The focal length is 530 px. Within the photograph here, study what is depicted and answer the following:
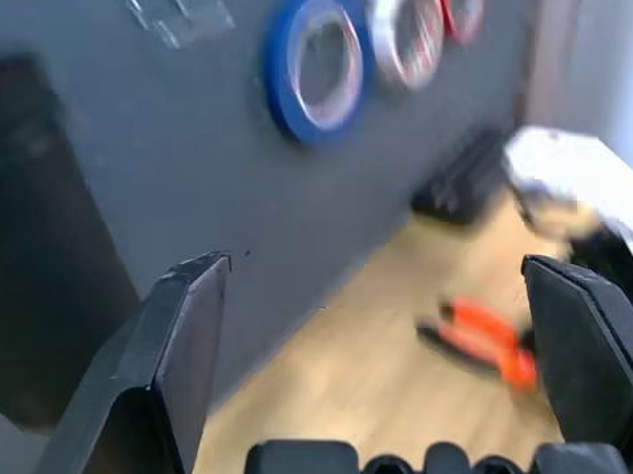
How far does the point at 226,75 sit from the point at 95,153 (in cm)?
9.8

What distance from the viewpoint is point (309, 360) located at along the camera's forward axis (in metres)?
0.458

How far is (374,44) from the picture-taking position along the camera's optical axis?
0.421m

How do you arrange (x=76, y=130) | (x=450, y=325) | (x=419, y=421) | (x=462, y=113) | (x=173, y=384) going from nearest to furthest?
1. (x=173, y=384)
2. (x=76, y=130)
3. (x=419, y=421)
4. (x=450, y=325)
5. (x=462, y=113)

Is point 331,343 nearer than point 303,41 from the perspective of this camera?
No

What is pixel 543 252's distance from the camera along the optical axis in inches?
20.98

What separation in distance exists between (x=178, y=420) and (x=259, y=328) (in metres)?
0.354

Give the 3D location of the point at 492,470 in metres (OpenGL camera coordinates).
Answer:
(0.021, -0.028, -0.060)

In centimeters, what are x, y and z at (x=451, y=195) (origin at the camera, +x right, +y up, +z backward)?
(15.1, 4.6, -58.1)

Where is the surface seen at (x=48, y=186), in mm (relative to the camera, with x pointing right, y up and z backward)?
(-80, 15, -159)

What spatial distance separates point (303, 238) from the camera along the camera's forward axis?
44.7cm

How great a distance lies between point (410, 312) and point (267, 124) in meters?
0.226

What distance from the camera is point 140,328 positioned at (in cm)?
9.2

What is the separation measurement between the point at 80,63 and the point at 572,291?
0.250 metres

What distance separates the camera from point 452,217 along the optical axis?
0.559 meters

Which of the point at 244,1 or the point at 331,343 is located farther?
the point at 331,343

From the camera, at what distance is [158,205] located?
322mm

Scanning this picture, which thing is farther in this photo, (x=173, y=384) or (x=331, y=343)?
(x=331, y=343)

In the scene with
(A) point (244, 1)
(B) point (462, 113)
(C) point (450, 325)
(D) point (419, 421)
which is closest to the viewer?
(A) point (244, 1)

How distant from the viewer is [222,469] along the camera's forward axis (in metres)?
0.386

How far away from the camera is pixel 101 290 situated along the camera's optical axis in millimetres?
182

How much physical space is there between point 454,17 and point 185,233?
1.176ft

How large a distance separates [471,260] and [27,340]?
44.7cm
